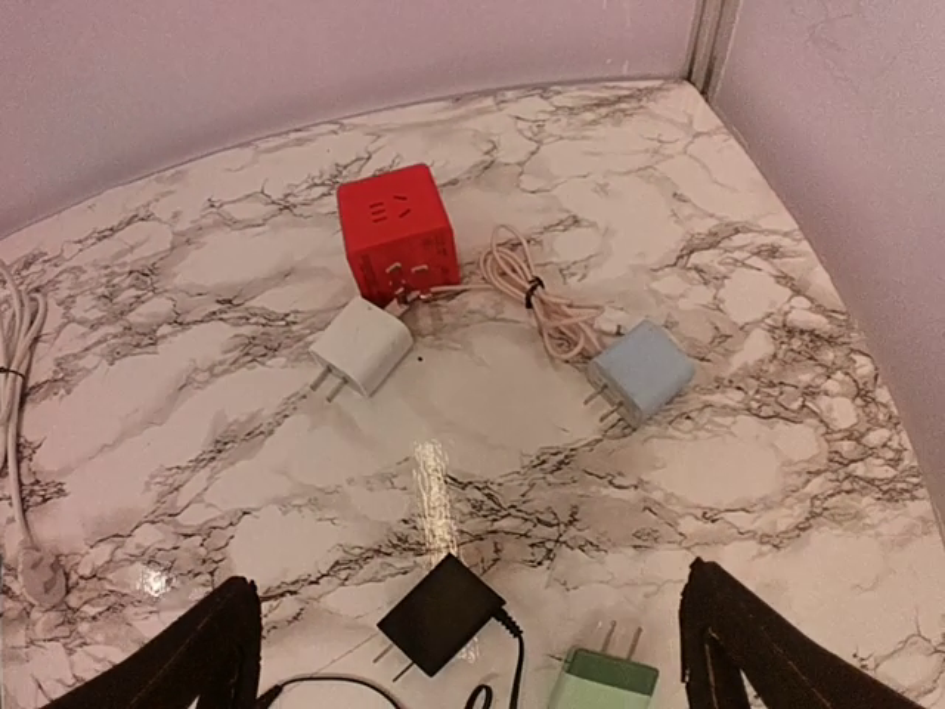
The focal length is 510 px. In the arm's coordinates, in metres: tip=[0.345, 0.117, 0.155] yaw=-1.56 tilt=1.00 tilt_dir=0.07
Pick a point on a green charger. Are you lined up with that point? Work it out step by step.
Green charger: pixel (598, 680)
Spot straight below the gripper: (489, 618)
Error right in the image ≈ 0.046 m
Error up in the image ≈ -0.031 m
Image right, in the arm's axes = (cos(yaw), sin(yaw)) = (cos(-1.56), sin(-1.56)) = (0.011, -1.000)
Image up, in the arm's axes = (-sin(yaw), cos(yaw)) = (1.000, 0.011)
Move = error right * image right + error up * image up = 0.046 * (0.011, -1.000) + (-0.031) * (1.000, 0.011) = (-0.030, -0.046) m
Target = tip + move = (0.345, 0.117) + (-0.030, -0.046) = (0.315, 0.071) m
Distance to move = sqrt((-0.030)^2 + (-0.046)^2) = 0.055 m
Lined up (within 0.02 m)? 0.055 >= 0.02, so no
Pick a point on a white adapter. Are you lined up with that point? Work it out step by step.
White adapter: pixel (365, 340)
Spot straight below the gripper: (489, 618)
Error right in the image ≈ -0.061 m
Error up in the image ≈ 0.143 m
Image right, in the arm's axes = (cos(yaw), sin(yaw)) = (cos(-1.56), sin(-1.56)) = (0.011, -1.000)
Image up, in the arm's axes = (-sin(yaw), cos(yaw)) = (1.000, 0.011)
Move = error right * image right + error up * image up = -0.061 * (0.011, -1.000) + 0.143 * (1.000, 0.011) = (0.142, 0.063) m
Target = tip + move = (0.345, 0.117) + (0.142, 0.063) = (0.487, 0.180) m
Distance to move = sqrt(0.142^2 + 0.063^2) = 0.155 m
Lined up (within 0.02 m)? 0.155 >= 0.02, so no
